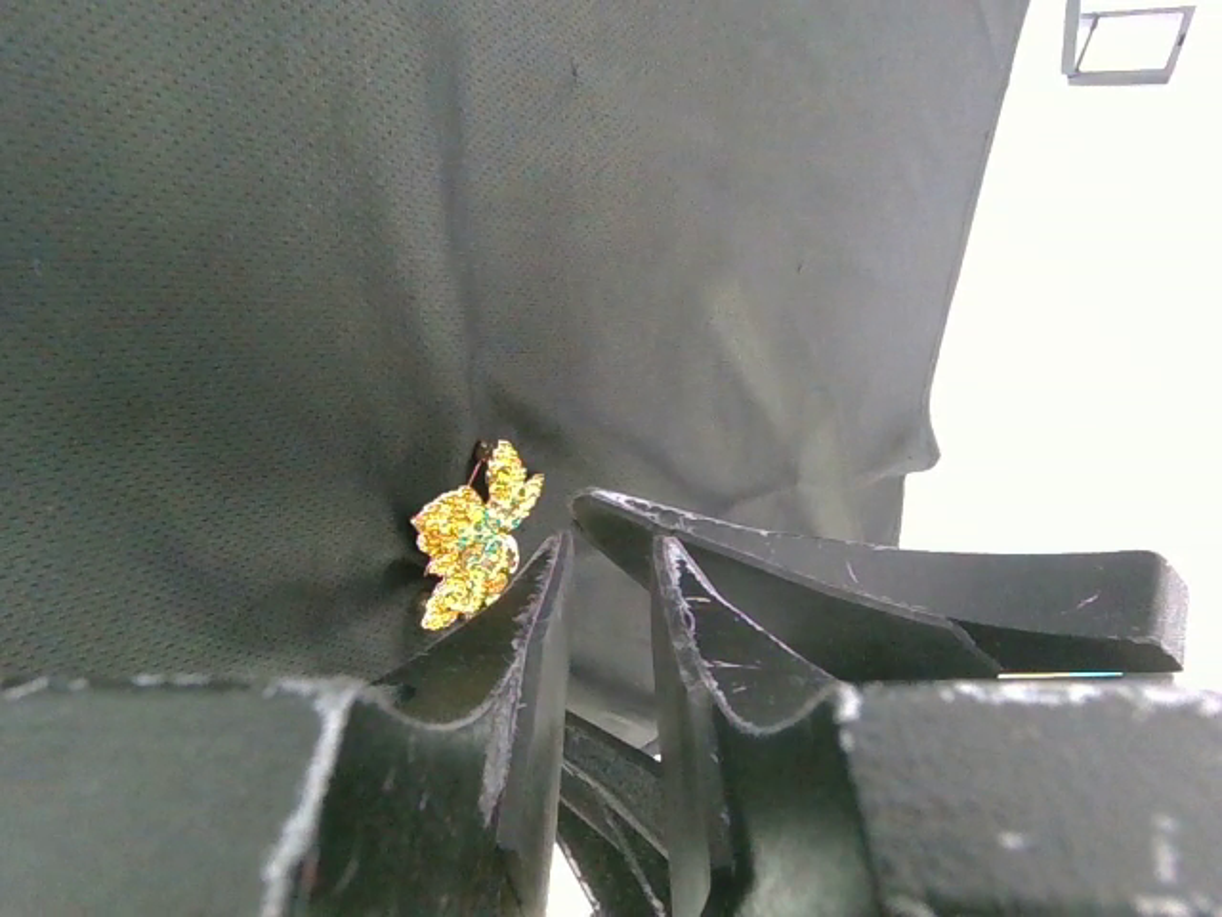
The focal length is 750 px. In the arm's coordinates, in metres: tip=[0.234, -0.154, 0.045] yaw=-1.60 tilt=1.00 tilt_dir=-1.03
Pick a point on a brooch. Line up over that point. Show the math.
Brooch: at (468, 543)
Spot straight below the gripper: (484, 486)
Gap right in the image ≈ -0.007 m
Gap up in the image ≈ -0.011 m
Image right, in the arm's axes = (cos(yaw), sin(yaw)) = (cos(-1.60), sin(-1.60)) = (-0.029, -1.000)
Image up, in the arm's axes = (-sin(yaw), cos(yaw)) = (1.000, -0.029)
Move = gap right · image right + gap up · image up = -0.007 · (-0.029, -1.000) + (-0.011) · (1.000, -0.029) = (-0.011, 0.007) m
Goal = tip + move = (0.234, -0.154) + (-0.011, 0.007) = (0.223, -0.147) m
Distance to move = √((-0.011)² + 0.007²) = 0.013 m
Already lined up (within 0.02 m)? 0.013 < 0.02, so yes
